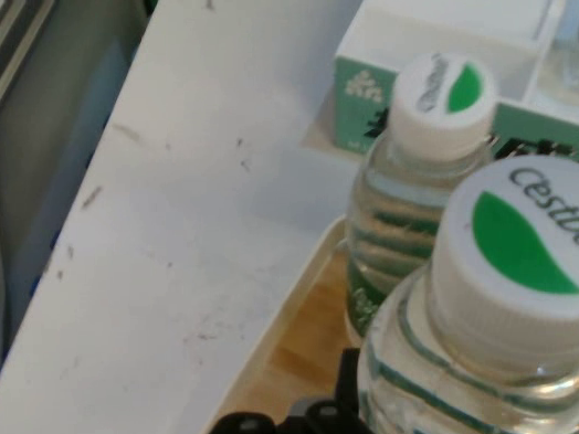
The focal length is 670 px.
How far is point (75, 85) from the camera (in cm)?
67.2
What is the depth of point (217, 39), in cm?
49.6
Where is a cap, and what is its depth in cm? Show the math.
Location: (443, 99)
Edges: (432, 160), (453, 54)
Apparent size = √((453 − 432)² + (160 − 54)²) = 108 px
Actual size ≈ 3.4 cm
Depth = focal length × actual size ÷ apparent size = 670 × 3.4 ÷ 108 = 21.1 cm
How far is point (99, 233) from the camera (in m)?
0.416
